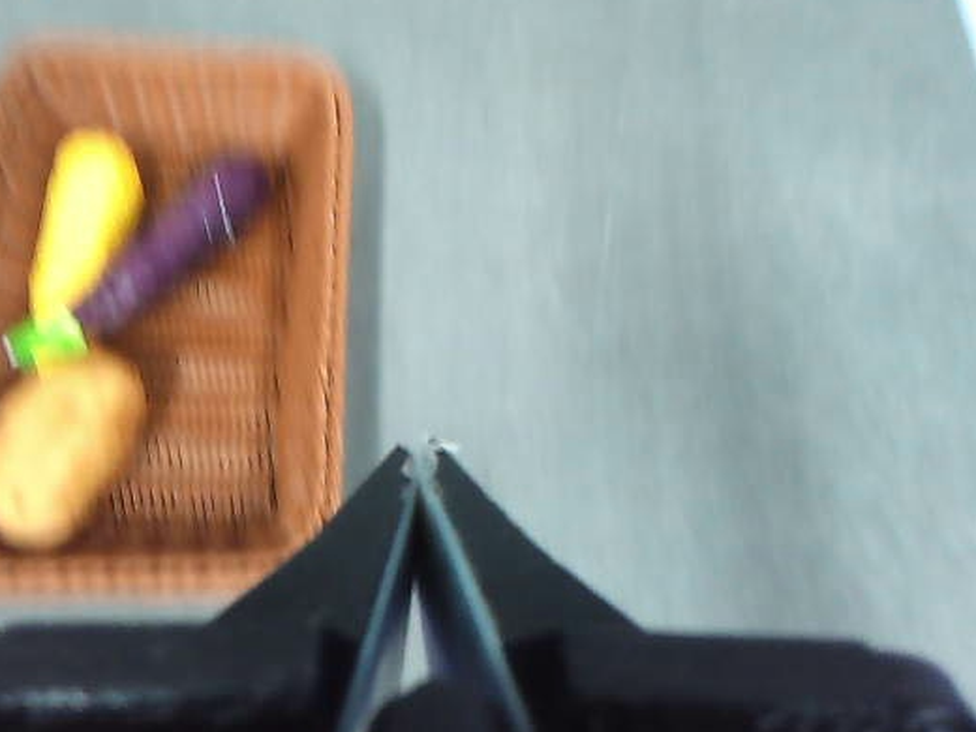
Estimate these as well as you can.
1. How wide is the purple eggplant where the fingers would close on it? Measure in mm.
31
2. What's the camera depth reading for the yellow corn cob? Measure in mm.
449
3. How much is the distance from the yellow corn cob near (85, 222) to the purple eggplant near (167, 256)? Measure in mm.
50
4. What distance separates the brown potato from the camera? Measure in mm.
390
